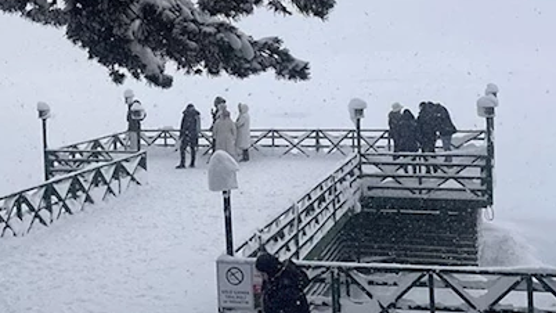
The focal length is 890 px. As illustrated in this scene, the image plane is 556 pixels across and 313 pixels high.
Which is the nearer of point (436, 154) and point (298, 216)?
point (298, 216)

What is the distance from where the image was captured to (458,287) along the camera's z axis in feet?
32.7

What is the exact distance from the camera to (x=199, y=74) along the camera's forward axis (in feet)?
29.0

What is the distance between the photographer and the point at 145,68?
8.41 metres

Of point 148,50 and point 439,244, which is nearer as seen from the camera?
point 148,50

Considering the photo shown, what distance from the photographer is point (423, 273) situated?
33.2 ft

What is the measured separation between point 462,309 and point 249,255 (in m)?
2.86

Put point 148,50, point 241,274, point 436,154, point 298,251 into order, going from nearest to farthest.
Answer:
point 148,50
point 241,274
point 298,251
point 436,154

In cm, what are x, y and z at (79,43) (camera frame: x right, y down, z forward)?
(-194, -111, 862)

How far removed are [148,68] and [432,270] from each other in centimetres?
391

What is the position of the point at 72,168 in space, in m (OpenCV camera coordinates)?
(-5.65, 0.32, 24.23)

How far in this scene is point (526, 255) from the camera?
3124 centimetres

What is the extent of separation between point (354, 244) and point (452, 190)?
2.54m

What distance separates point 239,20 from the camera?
816cm

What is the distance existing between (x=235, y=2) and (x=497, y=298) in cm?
457

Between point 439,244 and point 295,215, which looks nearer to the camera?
point 295,215

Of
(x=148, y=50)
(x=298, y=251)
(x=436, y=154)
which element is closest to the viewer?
(x=148, y=50)

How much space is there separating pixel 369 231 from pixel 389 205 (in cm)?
83

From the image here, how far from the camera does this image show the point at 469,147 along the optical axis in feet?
79.2

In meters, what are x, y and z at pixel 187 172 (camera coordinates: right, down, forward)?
(-2.37, 0.41, 23.30)

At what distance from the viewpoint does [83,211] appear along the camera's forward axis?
18134 mm

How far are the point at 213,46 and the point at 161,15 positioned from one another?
562 mm

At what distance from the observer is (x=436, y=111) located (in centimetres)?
2235
